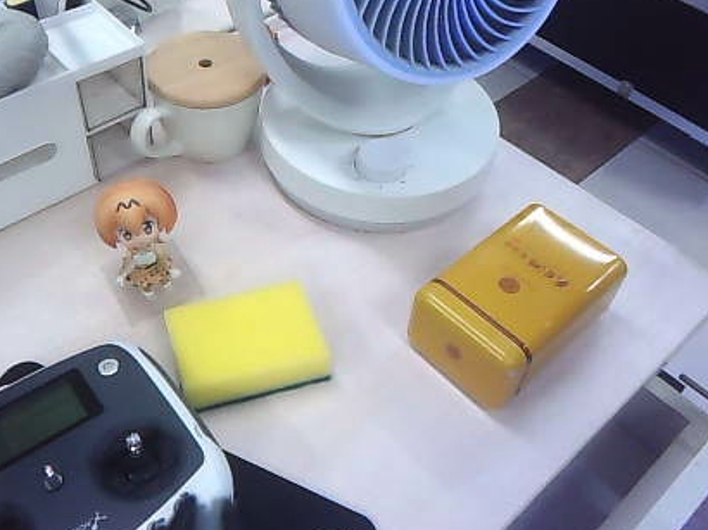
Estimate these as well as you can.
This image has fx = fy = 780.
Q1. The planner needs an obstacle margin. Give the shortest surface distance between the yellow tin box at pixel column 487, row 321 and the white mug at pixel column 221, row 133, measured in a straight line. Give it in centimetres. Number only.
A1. 22.0

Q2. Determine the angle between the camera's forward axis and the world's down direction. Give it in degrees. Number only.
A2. 40

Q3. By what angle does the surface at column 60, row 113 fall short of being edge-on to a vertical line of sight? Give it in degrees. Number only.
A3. 1

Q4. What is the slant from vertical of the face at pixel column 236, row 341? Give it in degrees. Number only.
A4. 89

